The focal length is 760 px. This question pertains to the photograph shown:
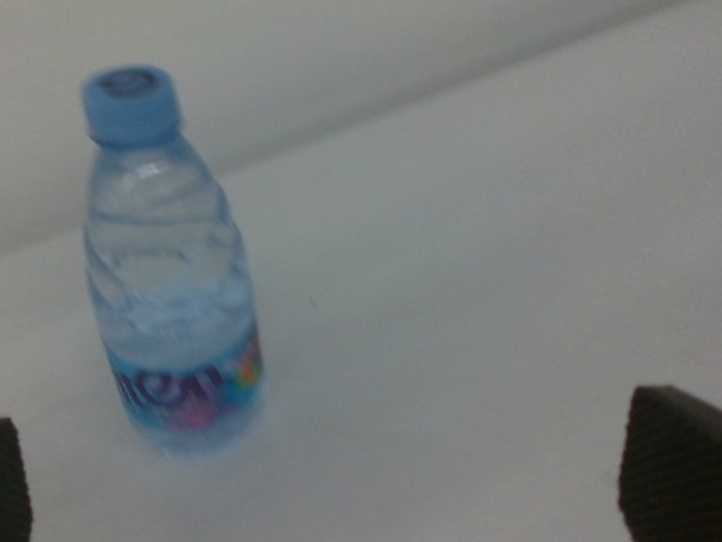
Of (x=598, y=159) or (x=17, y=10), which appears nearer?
(x=17, y=10)

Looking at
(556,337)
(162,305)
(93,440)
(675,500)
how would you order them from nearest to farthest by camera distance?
(675,500), (162,305), (93,440), (556,337)

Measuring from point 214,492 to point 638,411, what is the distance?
0.261m

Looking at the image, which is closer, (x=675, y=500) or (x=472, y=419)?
(x=675, y=500)

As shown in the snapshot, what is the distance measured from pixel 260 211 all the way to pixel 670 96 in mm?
313

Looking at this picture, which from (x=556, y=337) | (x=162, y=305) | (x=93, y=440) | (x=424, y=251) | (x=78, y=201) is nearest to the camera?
(x=162, y=305)

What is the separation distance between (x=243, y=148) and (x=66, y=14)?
0.531 feet

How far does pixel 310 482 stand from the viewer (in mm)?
343

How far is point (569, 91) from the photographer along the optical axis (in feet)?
1.936

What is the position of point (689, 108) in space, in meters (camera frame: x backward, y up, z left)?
(-0.563, 0.115, -0.231)

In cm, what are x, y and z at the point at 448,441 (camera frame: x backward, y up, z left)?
(-35.8, -7.9, -4.0)

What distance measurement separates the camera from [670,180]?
1.644ft

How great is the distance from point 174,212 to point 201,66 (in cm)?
26.0

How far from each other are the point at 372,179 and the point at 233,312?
0.749 feet

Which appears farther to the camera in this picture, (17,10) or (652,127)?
(652,127)

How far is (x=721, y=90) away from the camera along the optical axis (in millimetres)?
579

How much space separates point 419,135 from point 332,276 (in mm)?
161

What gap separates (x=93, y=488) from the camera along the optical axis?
34.3 cm

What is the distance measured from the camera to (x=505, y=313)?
1.375 feet

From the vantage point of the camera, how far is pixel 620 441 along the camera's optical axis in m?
0.357

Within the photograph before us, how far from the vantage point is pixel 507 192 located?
500mm

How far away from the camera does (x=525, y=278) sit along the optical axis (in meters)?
0.439

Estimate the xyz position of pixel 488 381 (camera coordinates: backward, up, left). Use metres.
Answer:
(-0.384, -0.055, -0.063)
